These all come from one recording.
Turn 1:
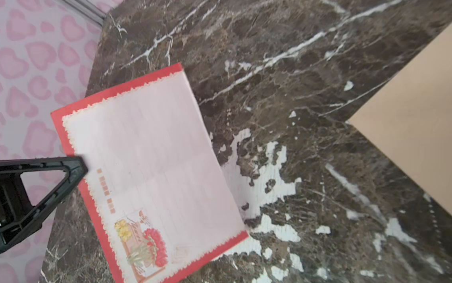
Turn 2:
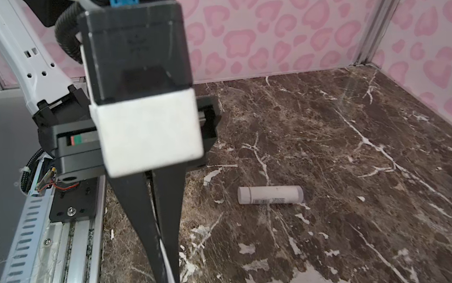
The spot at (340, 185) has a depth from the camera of 497 millimetres.
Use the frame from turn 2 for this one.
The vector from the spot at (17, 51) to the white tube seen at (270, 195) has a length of 409 millimetres.
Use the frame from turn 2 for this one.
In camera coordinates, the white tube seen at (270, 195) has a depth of 437 millimetres.
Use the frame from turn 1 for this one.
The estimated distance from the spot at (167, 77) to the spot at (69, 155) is 111 millimetres.
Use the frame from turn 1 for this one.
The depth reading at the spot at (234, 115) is 327 millimetres.
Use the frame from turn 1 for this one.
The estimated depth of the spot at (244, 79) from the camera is 334 millimetres.
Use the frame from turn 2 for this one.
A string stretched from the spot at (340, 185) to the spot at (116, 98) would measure 485 millimetres.
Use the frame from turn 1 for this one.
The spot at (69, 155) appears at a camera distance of 206 millimetres.
